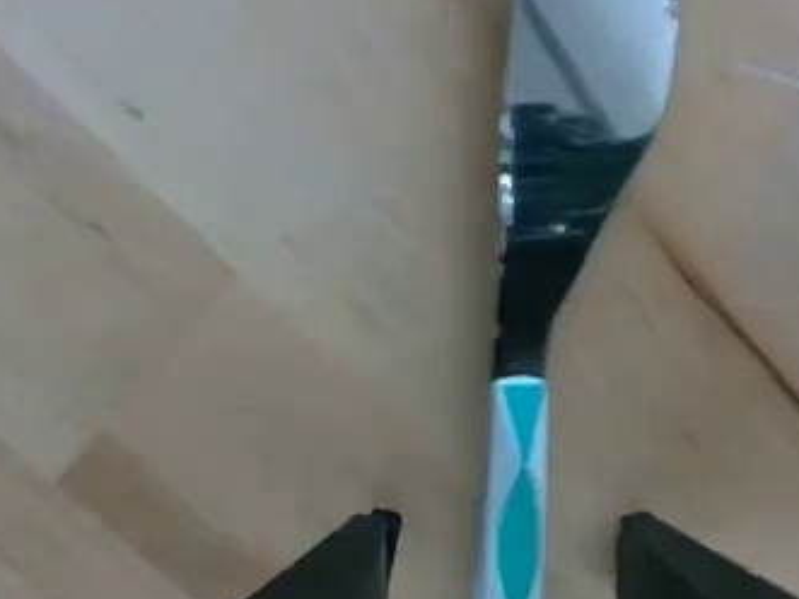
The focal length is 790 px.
Q1. Sideways adjustment for the knife seen at (590,42)? Report lengths in cm.
A1. 0.6 cm right to line up with the knife seen at (590,42).

Q2. For the gripper to line up with the knife seen at (590,42), what vertical move in the gripper's frame is needed? Report lengths in cm.
A2. You need 6.4 cm up.

